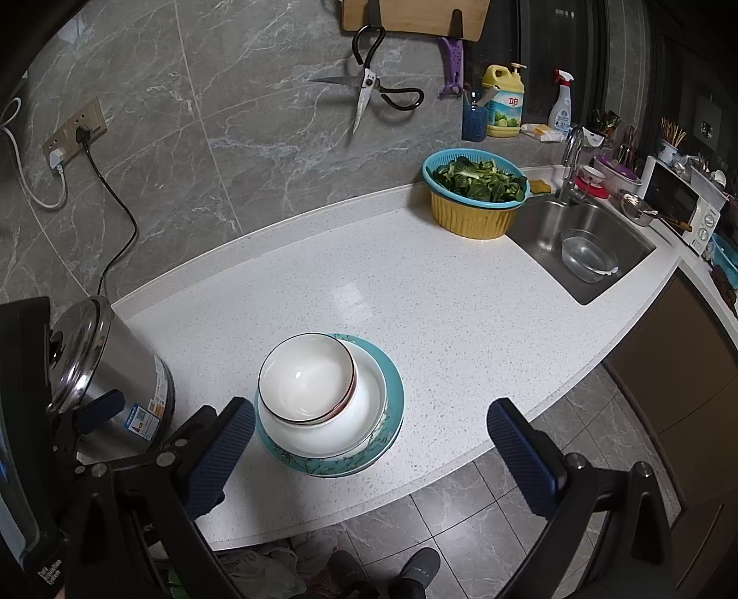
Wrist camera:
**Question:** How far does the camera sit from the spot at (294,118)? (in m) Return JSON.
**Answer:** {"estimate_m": 0.513}

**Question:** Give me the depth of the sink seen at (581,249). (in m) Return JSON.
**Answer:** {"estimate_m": 0.962}

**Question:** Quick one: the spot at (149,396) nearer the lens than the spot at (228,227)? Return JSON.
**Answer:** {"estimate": true}

